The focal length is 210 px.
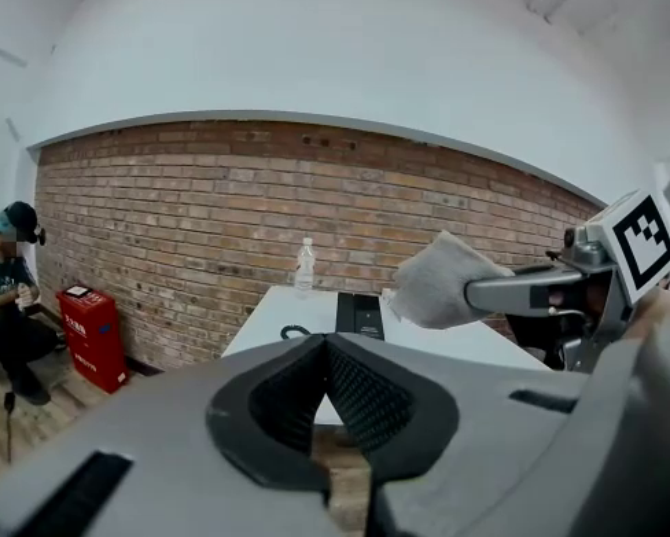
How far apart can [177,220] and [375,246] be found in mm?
906

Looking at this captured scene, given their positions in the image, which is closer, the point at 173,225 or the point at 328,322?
the point at 328,322

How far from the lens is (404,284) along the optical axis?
227 mm

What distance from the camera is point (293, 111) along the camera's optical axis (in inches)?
23.50

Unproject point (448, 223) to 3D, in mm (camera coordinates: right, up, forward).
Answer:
(520, 193, 873)

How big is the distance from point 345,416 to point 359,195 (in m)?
0.821

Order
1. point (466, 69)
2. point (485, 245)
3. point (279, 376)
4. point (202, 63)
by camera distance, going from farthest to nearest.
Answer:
point (485, 245), point (466, 69), point (202, 63), point (279, 376)

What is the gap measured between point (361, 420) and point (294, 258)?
0.807 metres

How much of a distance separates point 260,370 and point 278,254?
0.813 metres

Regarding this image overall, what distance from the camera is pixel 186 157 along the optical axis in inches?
28.38

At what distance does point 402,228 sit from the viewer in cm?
86.4

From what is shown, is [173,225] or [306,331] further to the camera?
[173,225]

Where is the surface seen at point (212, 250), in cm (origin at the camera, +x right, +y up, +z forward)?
(-54.3, 6.6, 82.8)

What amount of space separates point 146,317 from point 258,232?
2.731 feet

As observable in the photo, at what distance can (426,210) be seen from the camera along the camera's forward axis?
85.3cm

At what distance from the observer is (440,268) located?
20.1 centimetres

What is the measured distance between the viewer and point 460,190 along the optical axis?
2.762ft

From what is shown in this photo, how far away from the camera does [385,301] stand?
853mm

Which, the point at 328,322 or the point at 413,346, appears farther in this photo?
the point at 328,322

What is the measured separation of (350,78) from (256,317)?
893 millimetres

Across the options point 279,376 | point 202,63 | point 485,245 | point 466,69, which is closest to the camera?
point 279,376

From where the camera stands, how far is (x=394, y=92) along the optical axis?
1.952 feet

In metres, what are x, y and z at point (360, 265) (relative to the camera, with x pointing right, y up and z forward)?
(0.108, 0.011, 0.887)
